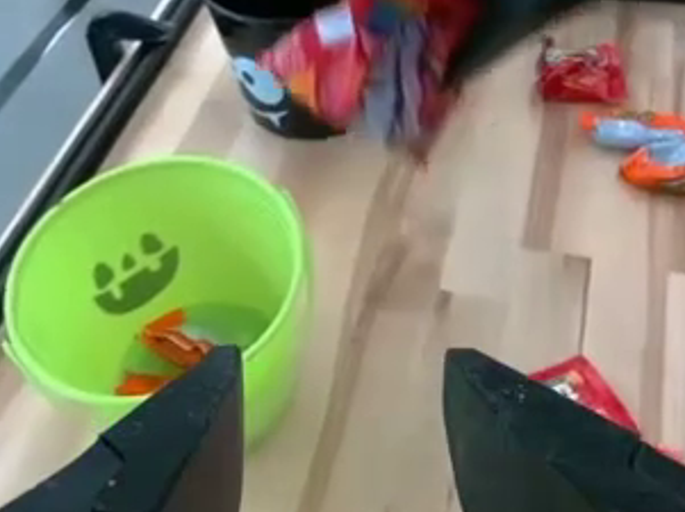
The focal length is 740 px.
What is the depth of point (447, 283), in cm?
46.5
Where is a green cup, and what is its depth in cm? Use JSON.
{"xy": [174, 235], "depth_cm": 43.7}
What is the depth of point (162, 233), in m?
0.434
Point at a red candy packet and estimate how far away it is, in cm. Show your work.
Location: (579, 73)
Edge pixels: (537, 68), (621, 72)
Size in pixels = sqrt((621 - 537)^2 + (72 - 68)^2) = 84 px
Physical size: about 6.4 cm
Depth = focal length * physical size / size in pixels = 740 * 6.4 / 84 = 56.4 cm
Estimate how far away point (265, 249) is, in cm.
41.5
